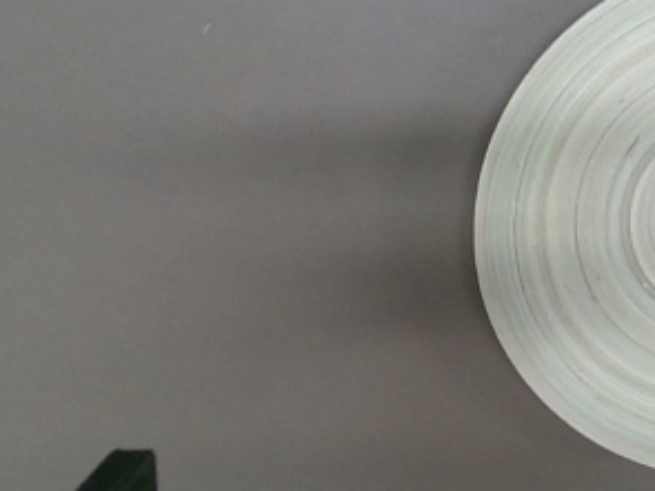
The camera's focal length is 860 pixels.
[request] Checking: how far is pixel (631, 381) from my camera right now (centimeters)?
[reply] 49.0 centimeters
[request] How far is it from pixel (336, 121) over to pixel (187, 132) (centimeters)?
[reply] 8.7 centimeters
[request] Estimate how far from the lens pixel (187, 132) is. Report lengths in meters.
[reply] 0.513 meters
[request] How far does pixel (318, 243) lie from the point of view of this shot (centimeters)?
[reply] 52.1 centimeters
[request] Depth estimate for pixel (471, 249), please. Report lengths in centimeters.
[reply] 50.8 centimeters
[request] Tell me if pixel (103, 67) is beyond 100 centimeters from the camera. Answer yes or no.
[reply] No
